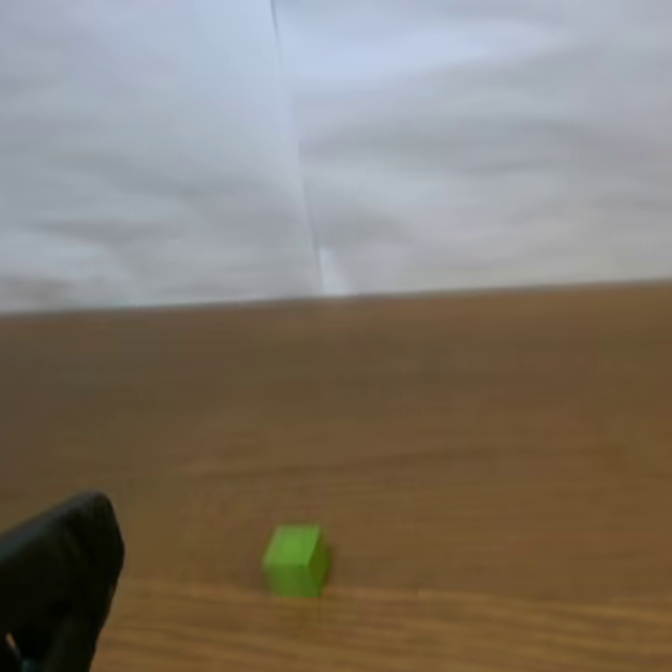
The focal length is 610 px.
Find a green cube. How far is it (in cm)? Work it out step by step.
Location: (295, 562)
Edges: (295, 527), (295, 596)
Span in pixels = 596 - 527 = 69 px
Real span ≈ 3.7 cm
Distance = focal length * real span / span in pixels = 610 * 3.7 / 69 = 32.7 cm
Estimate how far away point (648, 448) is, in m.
0.415
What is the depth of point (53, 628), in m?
0.087
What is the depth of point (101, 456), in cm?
48.1
